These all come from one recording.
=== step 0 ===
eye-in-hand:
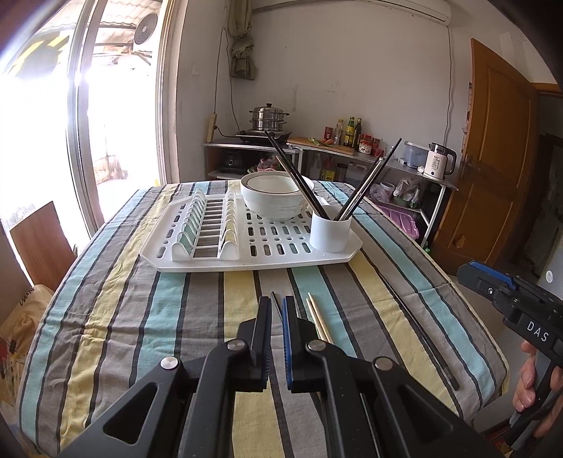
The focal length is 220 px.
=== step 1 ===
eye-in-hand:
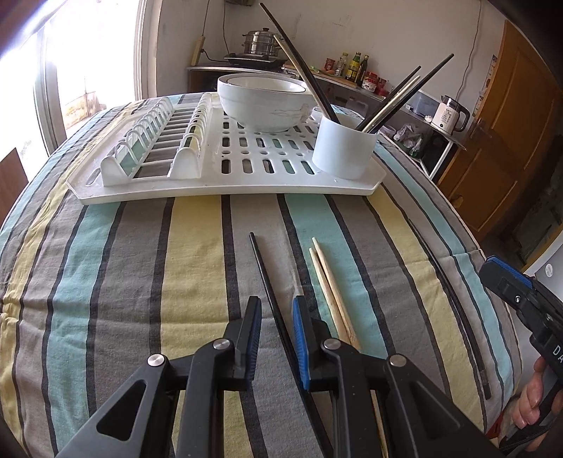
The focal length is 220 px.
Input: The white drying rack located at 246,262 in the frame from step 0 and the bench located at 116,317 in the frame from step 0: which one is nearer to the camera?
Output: bench
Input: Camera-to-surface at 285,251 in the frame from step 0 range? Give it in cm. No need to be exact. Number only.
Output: 36
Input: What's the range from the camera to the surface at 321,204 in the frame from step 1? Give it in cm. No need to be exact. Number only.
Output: 21
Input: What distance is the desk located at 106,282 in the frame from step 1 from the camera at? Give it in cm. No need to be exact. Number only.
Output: 12
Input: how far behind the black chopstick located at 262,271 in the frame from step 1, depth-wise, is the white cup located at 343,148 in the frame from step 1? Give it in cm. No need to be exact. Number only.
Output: 5
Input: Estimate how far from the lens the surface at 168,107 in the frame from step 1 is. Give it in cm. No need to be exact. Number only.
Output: 29
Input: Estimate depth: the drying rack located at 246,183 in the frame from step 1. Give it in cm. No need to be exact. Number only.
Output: 19
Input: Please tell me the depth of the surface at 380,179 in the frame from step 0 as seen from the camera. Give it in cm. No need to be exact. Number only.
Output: 162
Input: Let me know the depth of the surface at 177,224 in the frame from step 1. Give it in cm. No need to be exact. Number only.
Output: 16
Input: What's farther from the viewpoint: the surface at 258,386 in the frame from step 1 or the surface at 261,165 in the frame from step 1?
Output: surface at 261,165 in the frame from step 1
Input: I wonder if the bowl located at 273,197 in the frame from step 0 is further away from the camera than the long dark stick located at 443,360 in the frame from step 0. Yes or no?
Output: Yes.
